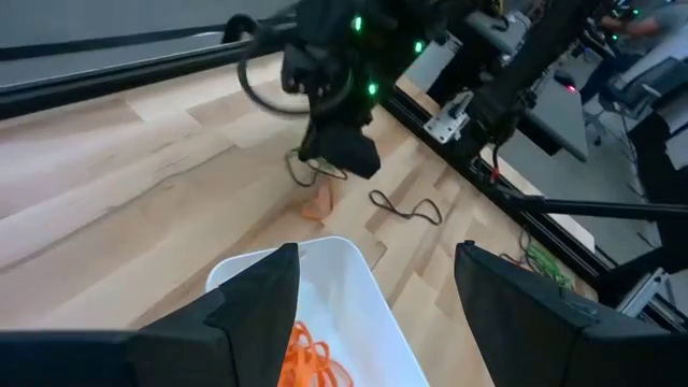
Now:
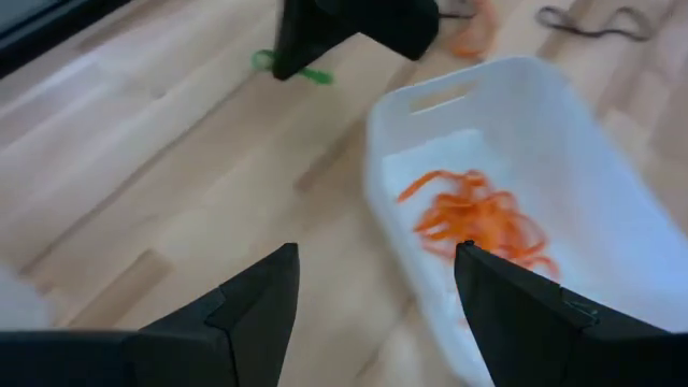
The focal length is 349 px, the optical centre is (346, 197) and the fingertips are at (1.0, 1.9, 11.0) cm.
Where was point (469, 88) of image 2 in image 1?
[303, 254]
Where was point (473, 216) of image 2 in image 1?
[293, 363]
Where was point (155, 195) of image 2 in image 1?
out of view
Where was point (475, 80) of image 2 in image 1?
[306, 250]
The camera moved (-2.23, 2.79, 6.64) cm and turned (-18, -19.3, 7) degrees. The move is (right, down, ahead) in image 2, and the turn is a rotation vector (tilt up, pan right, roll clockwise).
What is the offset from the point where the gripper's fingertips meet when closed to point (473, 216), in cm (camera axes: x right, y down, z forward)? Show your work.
Match in image 1: (293, 363)
Lens distortion: small
With the camera's turn undone = (293, 363) rotated by (18, 19.3, -7) degrees = (425, 241)
Parallax in x = 425 - 473 = -48 px
Pixels from centre = 425 - 346 = 79 px
Depth = (focal length · move right - pixels from centre · move ahead) / parallax = (349 · (-2.23) - 79 · 6.64) / (-48) = (-778.27 - 524.56) / (-48) = -1302.83 / (-48) = 27.1 cm
Right of the camera = (x - centre x) · depth / focal length = (473 - 346) · 27.1 / 349 = 9.9 cm
Down from the camera = (y - centre y) · depth / focal length = (216 - 197) · 27.1 / 349 = 1.5 cm
From the fingertips = (right, down, depth) - fingertips = (9.9, 1.5, 27.1) - (1.0, 1.9, 11.0) = (8.9, -0.4, 16.1) cm
Between the fingers? no
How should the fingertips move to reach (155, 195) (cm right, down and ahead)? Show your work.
Match in image 1: out of view, so can't triangulate
Estimated depth ≈ 24.9 cm
Right of the camera ≈ -13.8 cm
Down from the camera ≈ -0.1 cm
From the fingertips = (right, down, depth) - fingertips = (-13.8, -0.1, 24.9) - (1.0, 1.9, 11.0) = (-14.8, -2.0, 13.9) cm
Between the fingers? no
